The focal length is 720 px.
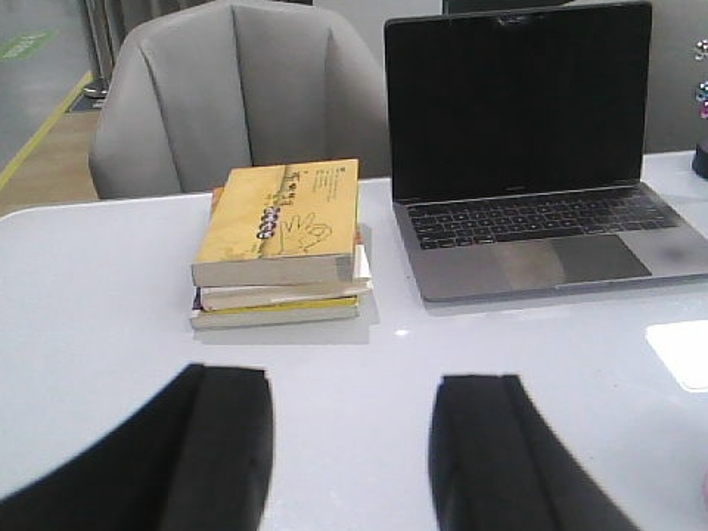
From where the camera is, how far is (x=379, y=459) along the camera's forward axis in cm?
51.7

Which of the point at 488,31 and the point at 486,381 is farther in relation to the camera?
the point at 488,31

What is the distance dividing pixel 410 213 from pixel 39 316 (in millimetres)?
401

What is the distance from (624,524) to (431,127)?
0.763m

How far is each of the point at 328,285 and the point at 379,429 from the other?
0.159 metres

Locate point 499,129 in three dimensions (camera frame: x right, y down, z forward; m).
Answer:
(0.167, -0.157, 0.827)

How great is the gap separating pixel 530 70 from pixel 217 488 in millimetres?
791

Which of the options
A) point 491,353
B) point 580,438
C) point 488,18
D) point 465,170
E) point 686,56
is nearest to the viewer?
point 580,438

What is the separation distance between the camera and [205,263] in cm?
64.2

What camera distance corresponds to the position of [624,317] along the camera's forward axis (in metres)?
0.646

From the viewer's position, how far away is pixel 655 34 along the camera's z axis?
111.1cm

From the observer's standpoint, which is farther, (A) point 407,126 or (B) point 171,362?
(A) point 407,126

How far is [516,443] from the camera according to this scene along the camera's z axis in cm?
9.5

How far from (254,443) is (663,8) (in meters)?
1.199

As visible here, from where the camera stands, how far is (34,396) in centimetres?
59.7

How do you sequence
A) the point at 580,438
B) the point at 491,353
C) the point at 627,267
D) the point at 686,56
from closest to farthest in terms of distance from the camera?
the point at 580,438 → the point at 491,353 → the point at 627,267 → the point at 686,56

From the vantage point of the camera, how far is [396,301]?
27.06 inches

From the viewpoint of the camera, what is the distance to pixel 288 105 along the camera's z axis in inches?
45.39

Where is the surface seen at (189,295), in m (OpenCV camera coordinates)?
(-0.161, 0.030, 0.712)

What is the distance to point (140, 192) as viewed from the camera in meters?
1.077

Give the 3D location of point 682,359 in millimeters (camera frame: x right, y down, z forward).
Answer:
(268, 76, 595)

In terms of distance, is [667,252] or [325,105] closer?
[667,252]

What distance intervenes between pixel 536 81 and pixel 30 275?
0.587 meters
